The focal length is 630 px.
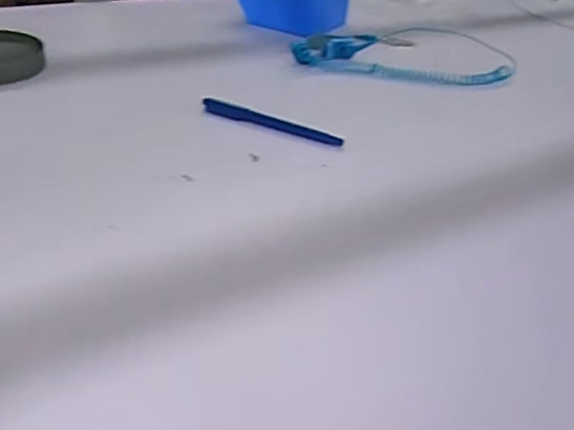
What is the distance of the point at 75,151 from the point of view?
46.9 cm

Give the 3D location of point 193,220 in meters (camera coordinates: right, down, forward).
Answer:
(-0.063, 0.004, 0.431)

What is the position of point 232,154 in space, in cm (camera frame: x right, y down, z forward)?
(-4.4, -4.9, 51.0)

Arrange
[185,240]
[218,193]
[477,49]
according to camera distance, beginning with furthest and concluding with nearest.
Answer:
[477,49]
[218,193]
[185,240]

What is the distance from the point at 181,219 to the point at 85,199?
0.064 meters

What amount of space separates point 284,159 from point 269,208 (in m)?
0.063

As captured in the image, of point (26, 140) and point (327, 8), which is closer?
point (26, 140)

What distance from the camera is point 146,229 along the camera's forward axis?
0.413 meters

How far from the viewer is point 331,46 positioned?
73.0 cm

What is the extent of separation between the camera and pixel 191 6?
0.882m

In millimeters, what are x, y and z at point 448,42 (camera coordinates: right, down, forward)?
(204, -218, 792)

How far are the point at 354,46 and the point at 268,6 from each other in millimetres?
142

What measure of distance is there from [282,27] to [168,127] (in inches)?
13.59

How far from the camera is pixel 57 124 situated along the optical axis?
0.502 meters

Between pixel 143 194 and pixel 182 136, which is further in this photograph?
pixel 182 136

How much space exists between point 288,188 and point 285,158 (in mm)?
37

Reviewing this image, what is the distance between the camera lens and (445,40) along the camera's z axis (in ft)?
2.603

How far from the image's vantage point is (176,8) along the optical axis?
0.874m

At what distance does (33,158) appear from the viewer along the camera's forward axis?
44.7cm

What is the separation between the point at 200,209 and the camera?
17.39 inches

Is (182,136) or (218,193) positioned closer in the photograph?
(218,193)

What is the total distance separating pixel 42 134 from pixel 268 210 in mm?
180

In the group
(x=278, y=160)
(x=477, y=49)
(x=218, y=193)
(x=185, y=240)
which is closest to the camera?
(x=185, y=240)
